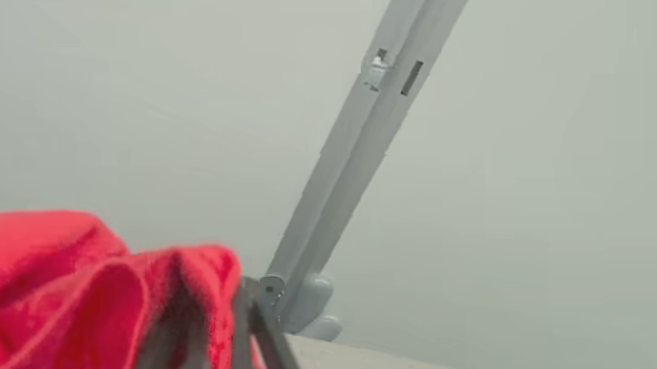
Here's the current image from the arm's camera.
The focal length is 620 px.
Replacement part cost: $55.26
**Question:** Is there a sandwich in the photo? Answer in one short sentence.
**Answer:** No, there is no sandwich in view.

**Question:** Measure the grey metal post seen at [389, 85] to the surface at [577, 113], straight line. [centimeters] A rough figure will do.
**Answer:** ~21 centimetres

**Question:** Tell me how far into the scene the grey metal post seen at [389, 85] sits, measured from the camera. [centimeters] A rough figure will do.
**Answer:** Estimated at 63 centimetres.

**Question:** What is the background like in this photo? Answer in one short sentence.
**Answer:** The background is a plain, pale grey surface like a wall.

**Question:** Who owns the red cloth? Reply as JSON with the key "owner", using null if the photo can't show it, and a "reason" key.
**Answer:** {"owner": null, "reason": "The photo doesn't show who owns it."}

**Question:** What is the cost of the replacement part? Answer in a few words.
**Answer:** $55.26

